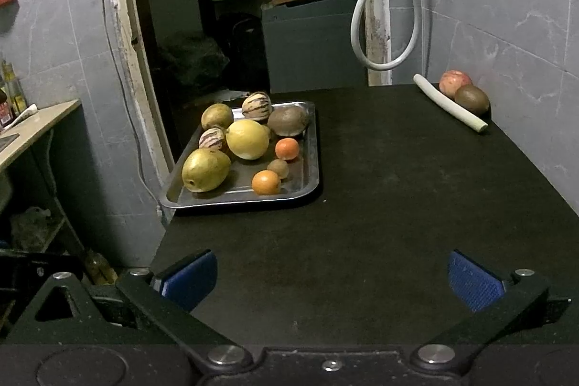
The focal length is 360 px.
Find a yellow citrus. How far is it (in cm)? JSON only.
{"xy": [246, 138], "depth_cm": 47.9}
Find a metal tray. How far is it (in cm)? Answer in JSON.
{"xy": [311, 165], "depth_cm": 45.9}
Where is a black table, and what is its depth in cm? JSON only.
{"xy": [400, 195], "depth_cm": 41.3}
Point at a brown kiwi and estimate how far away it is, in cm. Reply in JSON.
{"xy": [471, 99], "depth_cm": 56.6}
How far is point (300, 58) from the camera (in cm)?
131.8
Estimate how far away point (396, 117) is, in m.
0.594
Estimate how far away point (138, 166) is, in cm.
108.3
